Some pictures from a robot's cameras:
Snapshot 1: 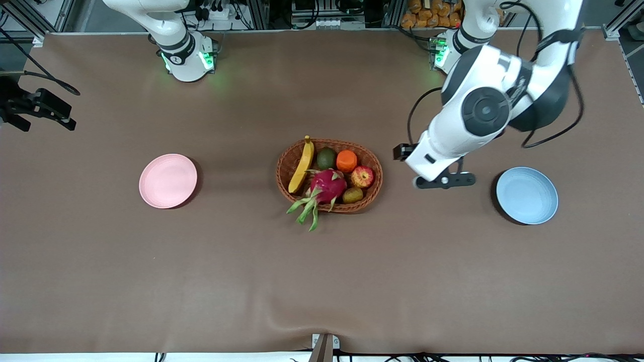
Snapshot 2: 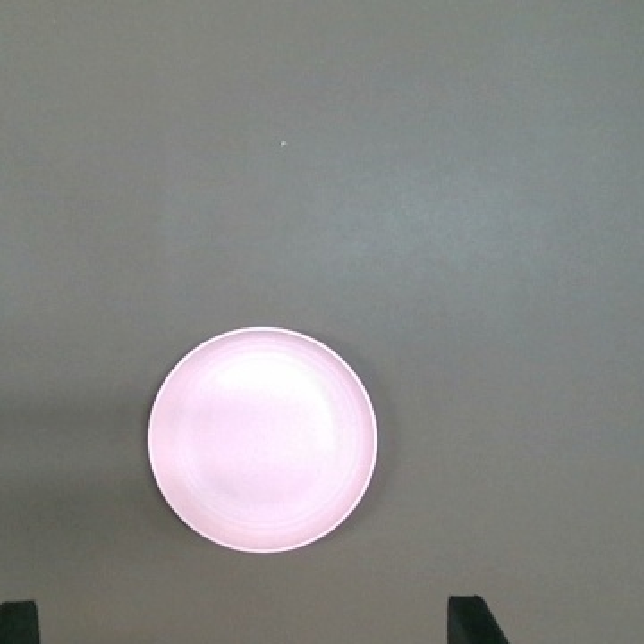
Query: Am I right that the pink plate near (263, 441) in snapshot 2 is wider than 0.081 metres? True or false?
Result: True.
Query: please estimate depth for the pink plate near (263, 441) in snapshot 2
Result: Around 0.611 metres.
